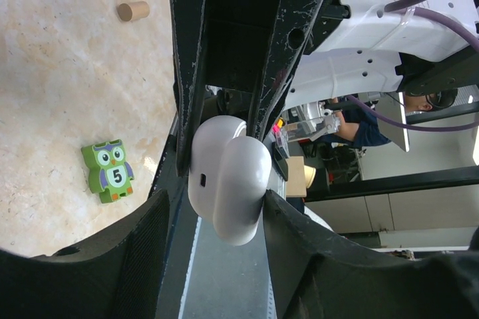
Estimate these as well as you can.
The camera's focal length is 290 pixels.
Operator: How far apart are the jaw tips and the green owl block? A rough figure will do.
Robot: Roughly 22 cm.
